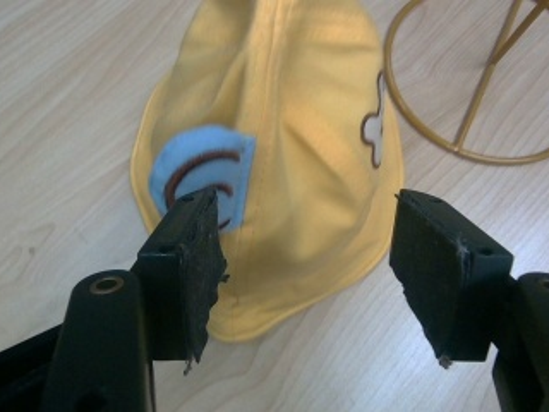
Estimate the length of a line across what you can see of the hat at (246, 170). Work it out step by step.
True span ≈ 18.8 cm
Endpoints: (131, 170), (402, 170)
Span in the image = 402 - 131 = 271 px
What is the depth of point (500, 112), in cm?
27.2
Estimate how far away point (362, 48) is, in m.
0.173
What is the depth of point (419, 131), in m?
0.269
